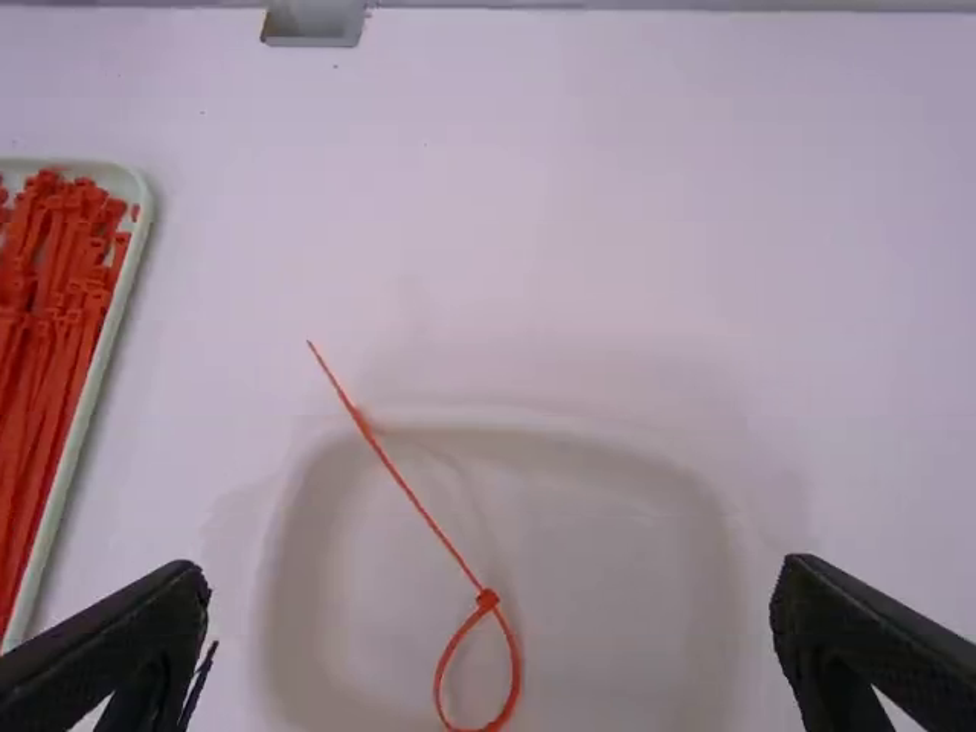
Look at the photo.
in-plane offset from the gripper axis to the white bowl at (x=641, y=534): 2.5 inches right; 4.0 inches down
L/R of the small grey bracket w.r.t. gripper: left
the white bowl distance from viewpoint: 10.2 inches
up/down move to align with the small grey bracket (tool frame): 4.2 inches up
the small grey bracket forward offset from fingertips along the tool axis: 14.3 inches
